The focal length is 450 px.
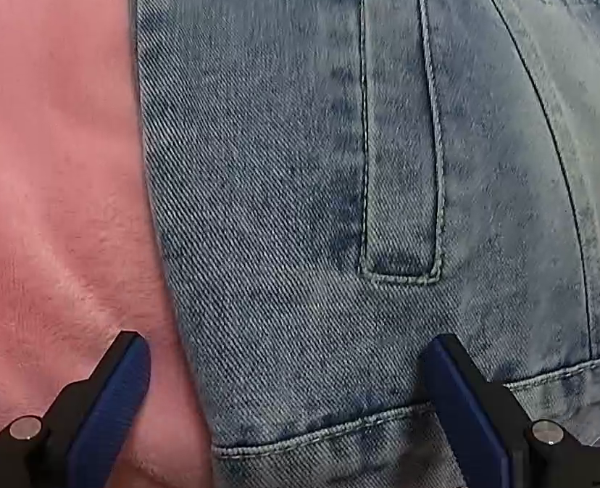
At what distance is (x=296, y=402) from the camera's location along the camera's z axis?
10.9cm

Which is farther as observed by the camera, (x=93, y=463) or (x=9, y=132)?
(x=9, y=132)

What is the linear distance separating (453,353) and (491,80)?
0.330 feet

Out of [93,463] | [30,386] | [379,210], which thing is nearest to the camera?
[93,463]

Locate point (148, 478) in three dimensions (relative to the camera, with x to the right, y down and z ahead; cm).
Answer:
(-3.8, 6.1, 10.0)

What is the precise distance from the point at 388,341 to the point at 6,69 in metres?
0.15

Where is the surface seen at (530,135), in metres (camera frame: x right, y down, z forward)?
(0.083, -0.038, 0.142)

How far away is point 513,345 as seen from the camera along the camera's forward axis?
4.91 inches

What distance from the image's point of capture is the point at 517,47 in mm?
155

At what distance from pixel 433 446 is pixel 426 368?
2.6cm

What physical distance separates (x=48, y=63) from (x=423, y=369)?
0.494 feet

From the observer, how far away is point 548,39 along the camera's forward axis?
162mm

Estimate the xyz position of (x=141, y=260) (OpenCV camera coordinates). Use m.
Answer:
(-0.041, 0.005, 0.112)

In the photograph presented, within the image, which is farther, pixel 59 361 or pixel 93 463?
pixel 59 361

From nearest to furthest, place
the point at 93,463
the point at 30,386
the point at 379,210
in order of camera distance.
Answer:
the point at 93,463 < the point at 30,386 < the point at 379,210

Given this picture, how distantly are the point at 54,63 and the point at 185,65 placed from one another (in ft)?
0.15

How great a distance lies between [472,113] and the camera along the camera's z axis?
139 mm

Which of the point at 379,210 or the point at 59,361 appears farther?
the point at 379,210

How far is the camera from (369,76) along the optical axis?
135 millimetres

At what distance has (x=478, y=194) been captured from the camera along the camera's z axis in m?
0.13

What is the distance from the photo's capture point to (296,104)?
128 millimetres

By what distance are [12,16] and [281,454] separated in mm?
173

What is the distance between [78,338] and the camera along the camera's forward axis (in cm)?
10.4
